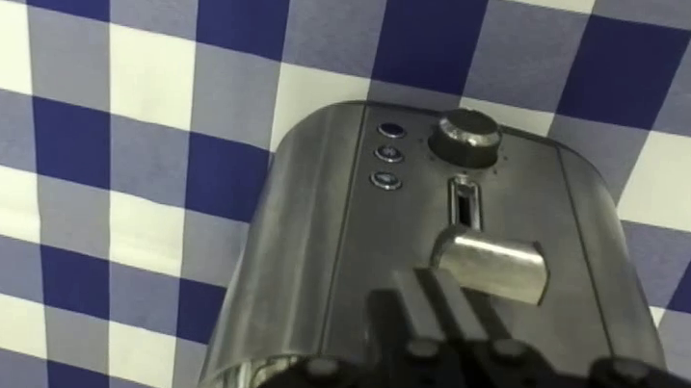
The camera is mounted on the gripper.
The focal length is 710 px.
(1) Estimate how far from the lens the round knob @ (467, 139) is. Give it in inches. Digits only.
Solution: 10.6
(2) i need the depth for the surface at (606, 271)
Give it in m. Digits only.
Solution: 0.234
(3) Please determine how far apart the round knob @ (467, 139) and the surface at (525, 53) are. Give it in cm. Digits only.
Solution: 6.4
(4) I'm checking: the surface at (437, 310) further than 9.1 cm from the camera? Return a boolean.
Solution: True
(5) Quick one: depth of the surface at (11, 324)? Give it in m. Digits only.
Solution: 0.413
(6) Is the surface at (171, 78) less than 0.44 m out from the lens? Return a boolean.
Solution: True
